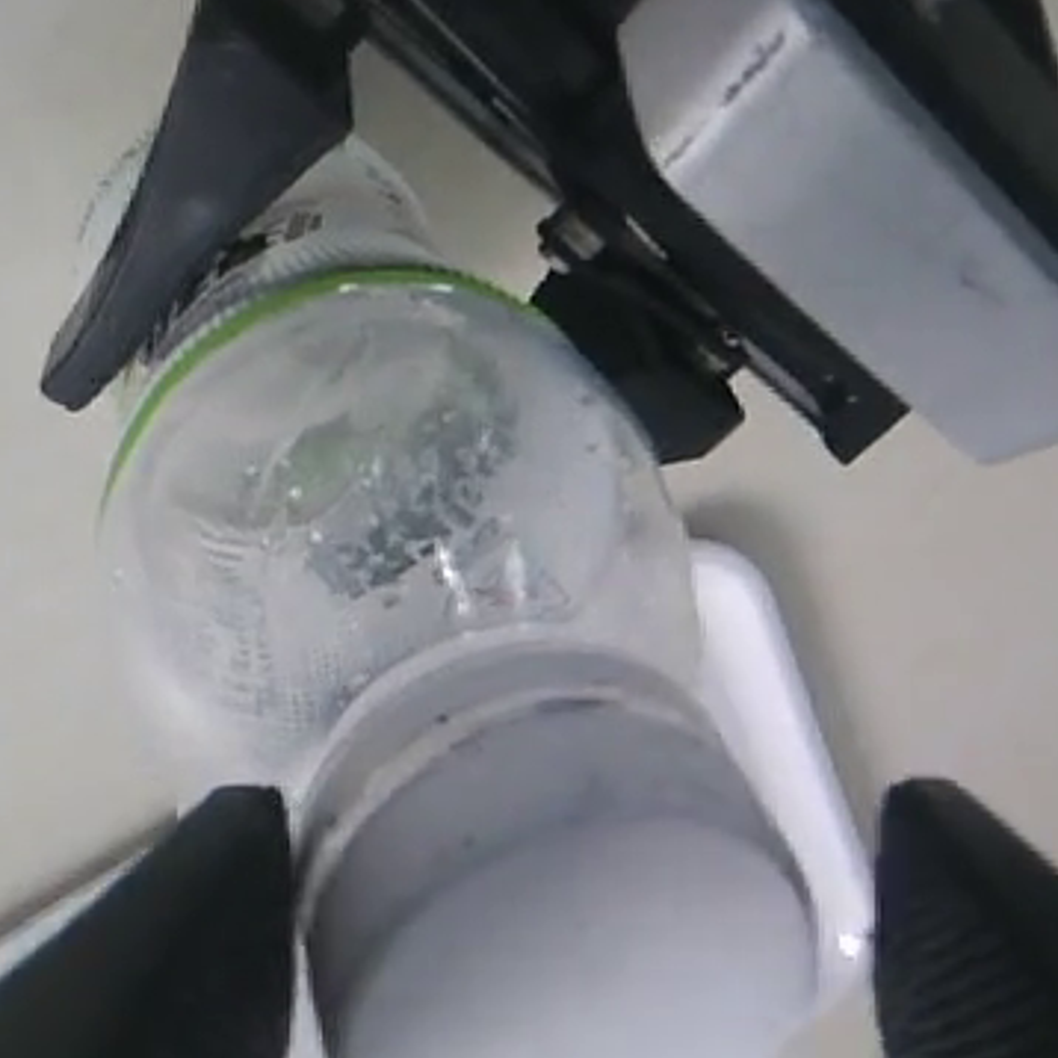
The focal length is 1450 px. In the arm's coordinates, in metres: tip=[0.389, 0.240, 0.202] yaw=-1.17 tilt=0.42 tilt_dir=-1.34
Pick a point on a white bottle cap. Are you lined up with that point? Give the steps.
White bottle cap: at (548, 1006)
Going straight down, the gripper lands at: (595, 892)
Offset right in the picture: about -0.007 m
Offset up in the picture: about -0.002 m
Picture right, in the arm's axes = (cos(yaw), sin(yaw)) = (cos(-1.17), sin(-1.17)) = (0.390, -0.921)
Picture up, in the arm's axes = (-sin(yaw), cos(yaw)) = (0.921, 0.390)
Move = offset right * picture right + offset up * picture up = -0.007 * (0.390, -0.921) + (-0.002) * (0.921, 0.390) = (-0.005, 0.006) m
New position = tip + move = (0.389, 0.240) + (-0.005, 0.006) = (0.384, 0.246) m
Distance to move = sqrt((-0.005)^2 + 0.006^2) = 0.008 m
Lined up (within 0.02 m)? 0.008 < 0.02, so yes
